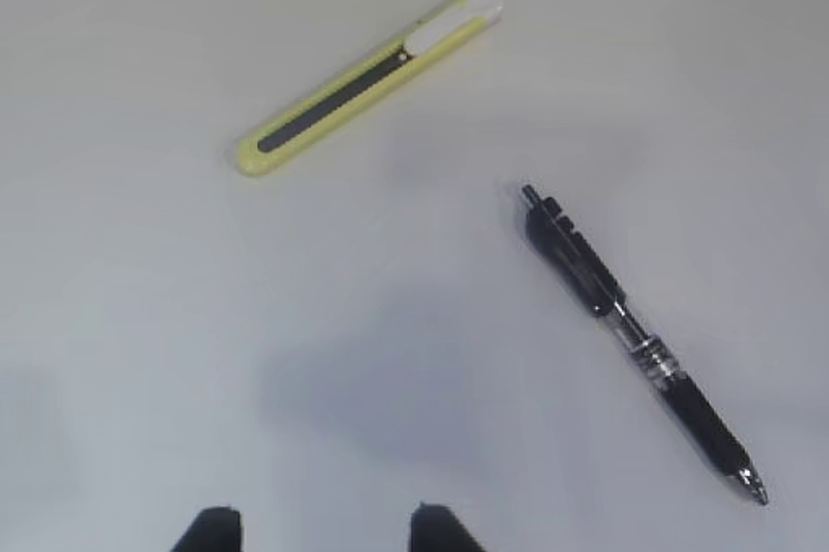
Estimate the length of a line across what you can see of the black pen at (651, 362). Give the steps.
Actual size ≈ 14.7 cm
Edges: (521, 192), (760, 504)
Size in the image = √((760 − 521)² + (504 − 192)²) = 393 px
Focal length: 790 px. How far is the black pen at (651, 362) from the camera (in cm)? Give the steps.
Distance from the camera = focal length × actual size / size in the image = 790 × 14.7 / 393 = 29.5 cm
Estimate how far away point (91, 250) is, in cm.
29.1
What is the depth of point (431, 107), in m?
0.320
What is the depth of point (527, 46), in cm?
33.2
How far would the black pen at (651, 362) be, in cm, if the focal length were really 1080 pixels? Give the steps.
Distance from the camera = focal length × actual size / size in the image = 1080 × 14.7 / 393 = 40.4 cm
